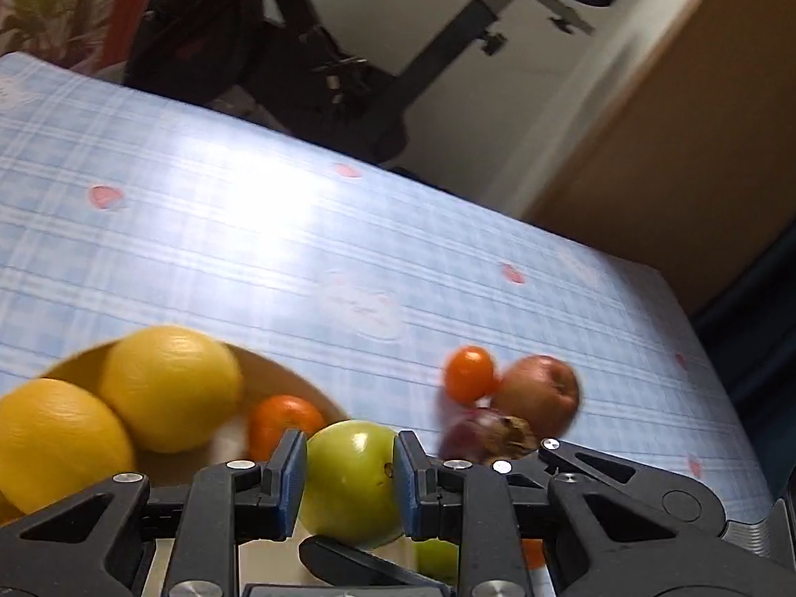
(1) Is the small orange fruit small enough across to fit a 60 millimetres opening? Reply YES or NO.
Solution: YES
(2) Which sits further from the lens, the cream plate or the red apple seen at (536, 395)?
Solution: the red apple
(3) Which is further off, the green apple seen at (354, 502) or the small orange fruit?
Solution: the small orange fruit
